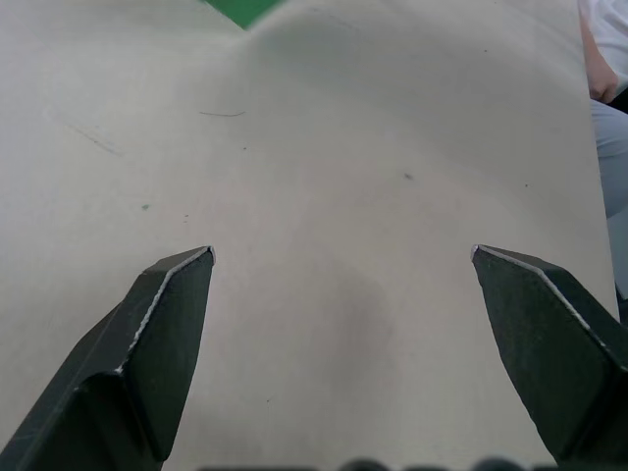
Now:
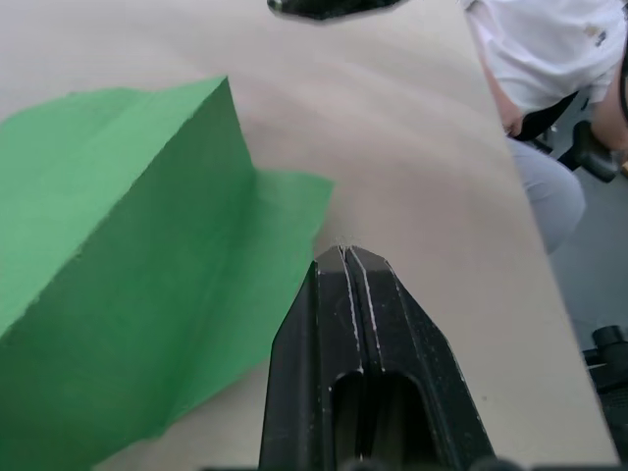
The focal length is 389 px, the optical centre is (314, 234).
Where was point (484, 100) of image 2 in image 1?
[572, 33]
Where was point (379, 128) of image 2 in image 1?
[470, 33]
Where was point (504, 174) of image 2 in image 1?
[576, 88]
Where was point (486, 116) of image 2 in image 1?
[570, 45]
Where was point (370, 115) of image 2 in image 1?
[464, 23]
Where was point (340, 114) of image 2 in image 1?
[440, 18]
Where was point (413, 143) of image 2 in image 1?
[497, 50]
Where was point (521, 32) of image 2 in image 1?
out of view
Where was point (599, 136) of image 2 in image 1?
out of view
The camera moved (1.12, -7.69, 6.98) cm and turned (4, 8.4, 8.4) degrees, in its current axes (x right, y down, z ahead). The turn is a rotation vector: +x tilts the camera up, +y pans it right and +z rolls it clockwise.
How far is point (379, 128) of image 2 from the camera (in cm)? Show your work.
Same point in image 1: (470, 33)
Lens distortion: small
With the camera's turn undone = (470, 33) rotated by (-4, -8.4, -8.4) degrees = (377, 58)
Shift in y = 58 - 128 = -70 px
Pixels from centre = 58 - 234 = -176 px
Depth = (focal length * move down - pixels from centre * move ahead) / shift = (389 * (-7.69) - (-176) * 6.98) / (-70) = (-2991.41 - (-1228.48)) / (-70) = -1762.93 / (-70) = 25.2 cm
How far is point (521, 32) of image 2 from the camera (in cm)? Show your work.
Same point in image 1: out of view, so can't triangulate
Depth ~ 83.1 cm
